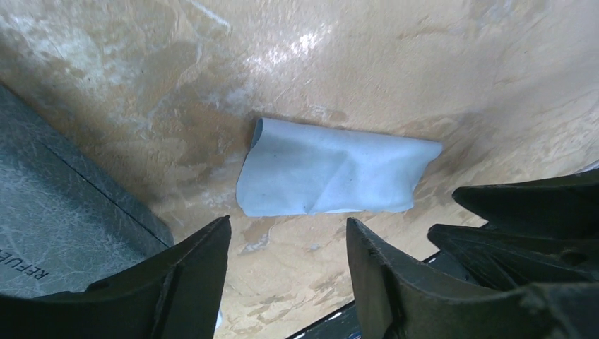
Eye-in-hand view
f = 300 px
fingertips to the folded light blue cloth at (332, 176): 0.047 m
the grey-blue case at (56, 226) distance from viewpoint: 0.107 m
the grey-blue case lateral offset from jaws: 0.080 m to the left
